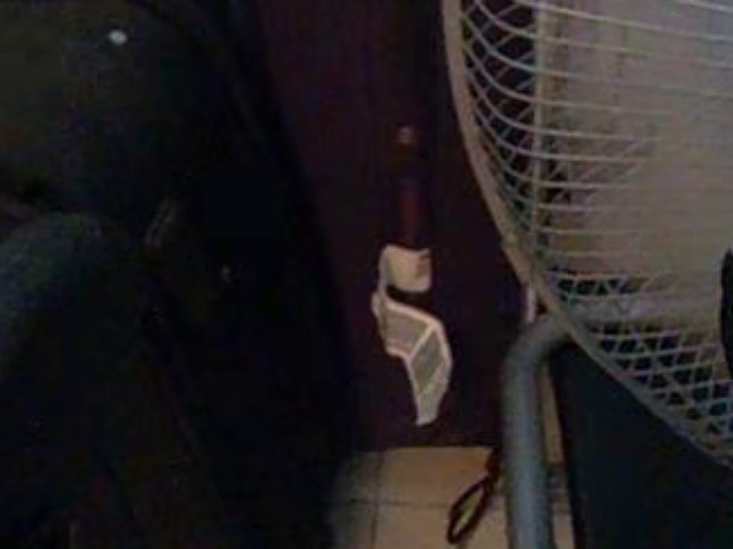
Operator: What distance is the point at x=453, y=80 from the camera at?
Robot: 290 mm
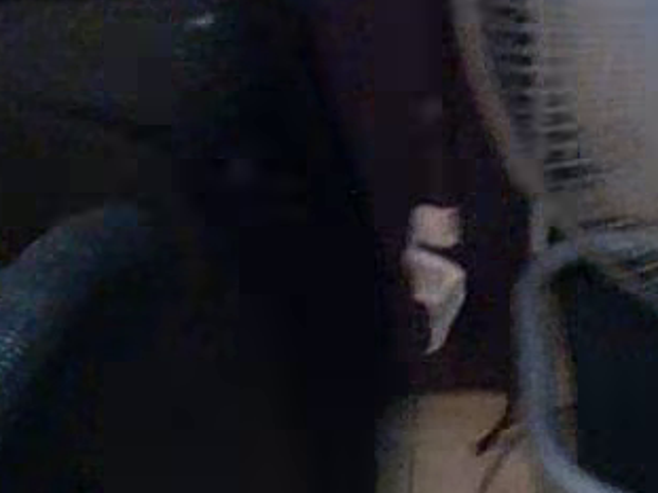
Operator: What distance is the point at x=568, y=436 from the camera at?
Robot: 506 mm
